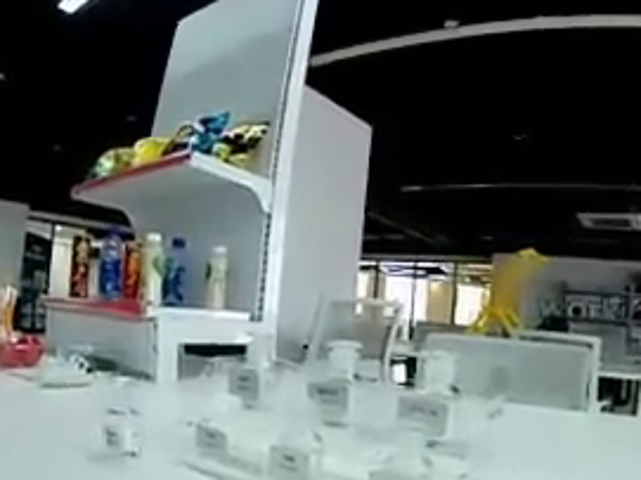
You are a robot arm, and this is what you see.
Looking through the camera, the rack seen at (322, 469) is about 0.43 metres away.
Relative to the camera, the point at (372, 341) sits at a depth of 2.36 metres.
Along the camera's viewing axis, the point at (31, 230) is 6.83 metres out.
From the viewpoint, the point at (386, 292) is farther than the point at (306, 140) by approximately 2.00 metres.
The distance of the point at (372, 341) from the rack seen at (322, 469) is about 1.97 metres.
Measured from the camera, the point at (332, 131) is 3.71 metres away.
From the lens, the point at (557, 277) is about 5.24 metres away.
